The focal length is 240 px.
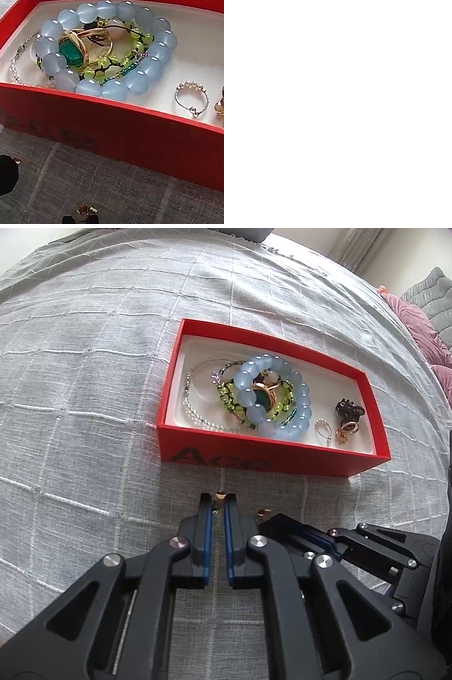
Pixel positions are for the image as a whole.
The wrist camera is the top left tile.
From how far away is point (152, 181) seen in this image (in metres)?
0.125

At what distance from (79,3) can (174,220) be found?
0.474 feet

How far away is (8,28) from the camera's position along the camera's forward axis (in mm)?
147

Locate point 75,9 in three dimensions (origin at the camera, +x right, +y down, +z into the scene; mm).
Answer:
(-22, -70, 153)

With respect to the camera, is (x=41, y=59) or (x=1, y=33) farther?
(x=1, y=33)

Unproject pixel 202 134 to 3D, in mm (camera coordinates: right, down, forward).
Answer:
(31, 6, 79)

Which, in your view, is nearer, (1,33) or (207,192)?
(207,192)

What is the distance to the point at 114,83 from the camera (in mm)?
111

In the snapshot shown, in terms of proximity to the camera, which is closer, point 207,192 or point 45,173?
point 207,192

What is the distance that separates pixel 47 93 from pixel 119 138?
37 mm

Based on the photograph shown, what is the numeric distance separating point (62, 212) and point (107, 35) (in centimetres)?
9.9

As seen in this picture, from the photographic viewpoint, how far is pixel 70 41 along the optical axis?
117 mm

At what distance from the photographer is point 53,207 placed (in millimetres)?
125

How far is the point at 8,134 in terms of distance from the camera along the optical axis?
0.513 feet

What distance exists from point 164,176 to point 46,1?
0.144m

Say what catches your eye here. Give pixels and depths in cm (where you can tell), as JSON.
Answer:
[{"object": "blue bead bracelet", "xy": [111, 48]}, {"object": "red box", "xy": [159, 147], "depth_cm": 10.1}]

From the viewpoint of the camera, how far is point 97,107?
0.091m

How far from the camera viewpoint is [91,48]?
124 millimetres
